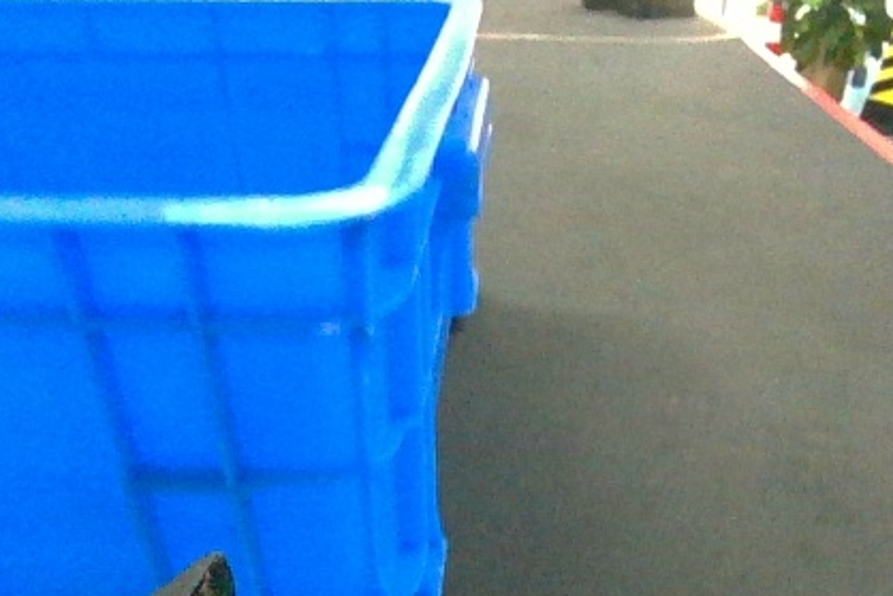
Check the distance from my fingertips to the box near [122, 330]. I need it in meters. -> 0.15 m
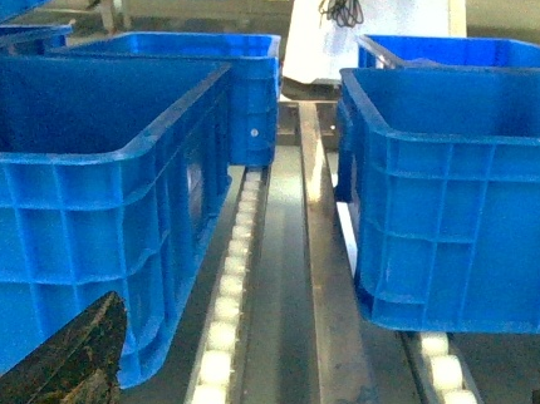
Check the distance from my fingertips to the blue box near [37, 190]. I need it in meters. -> 0.23 m
